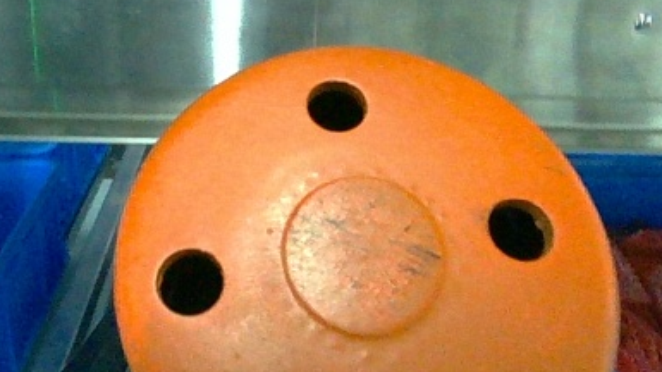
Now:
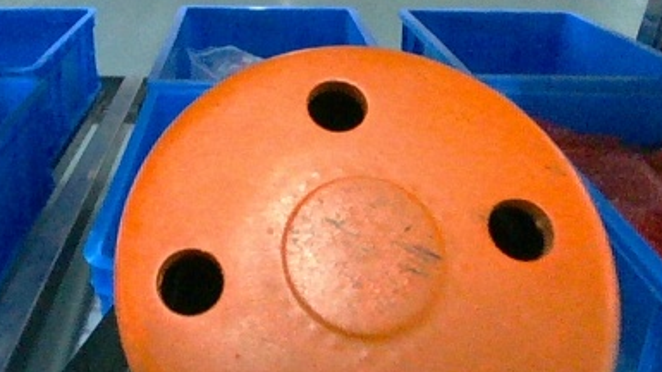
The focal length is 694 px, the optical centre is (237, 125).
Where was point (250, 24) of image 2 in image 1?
hidden
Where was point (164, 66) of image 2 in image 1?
hidden
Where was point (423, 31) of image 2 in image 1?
hidden
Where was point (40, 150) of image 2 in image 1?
[55, 229]
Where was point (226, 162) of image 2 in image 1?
moved
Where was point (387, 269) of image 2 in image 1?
moved
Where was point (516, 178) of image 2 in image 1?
on the gripper
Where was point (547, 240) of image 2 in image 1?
on the gripper
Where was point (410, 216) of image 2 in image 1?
moved
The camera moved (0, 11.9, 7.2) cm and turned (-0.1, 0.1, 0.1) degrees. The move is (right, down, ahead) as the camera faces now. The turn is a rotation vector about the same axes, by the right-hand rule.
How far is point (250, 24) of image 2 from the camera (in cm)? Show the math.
In image 1: hidden, so can't triangulate
Estimated depth ≈ 135.6 cm
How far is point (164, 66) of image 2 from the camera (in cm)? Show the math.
In image 1: hidden, so can't triangulate
Estimated depth ≈ 103.9 cm
